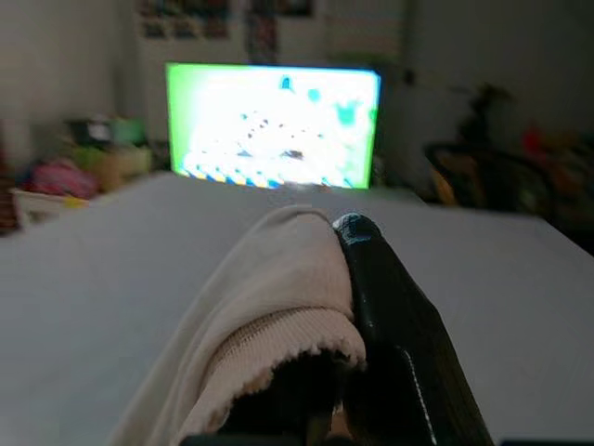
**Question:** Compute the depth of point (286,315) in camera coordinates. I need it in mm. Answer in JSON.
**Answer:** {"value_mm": 61}

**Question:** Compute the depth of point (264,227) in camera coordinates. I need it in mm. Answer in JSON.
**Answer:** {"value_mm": 106}

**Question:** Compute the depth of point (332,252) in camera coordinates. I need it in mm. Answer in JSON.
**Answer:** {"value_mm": 74}

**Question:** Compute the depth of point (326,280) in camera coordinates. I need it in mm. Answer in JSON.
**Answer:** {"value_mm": 65}

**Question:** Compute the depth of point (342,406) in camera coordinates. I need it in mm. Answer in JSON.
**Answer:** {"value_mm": 66}

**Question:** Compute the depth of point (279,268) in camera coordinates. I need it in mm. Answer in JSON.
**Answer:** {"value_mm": 69}

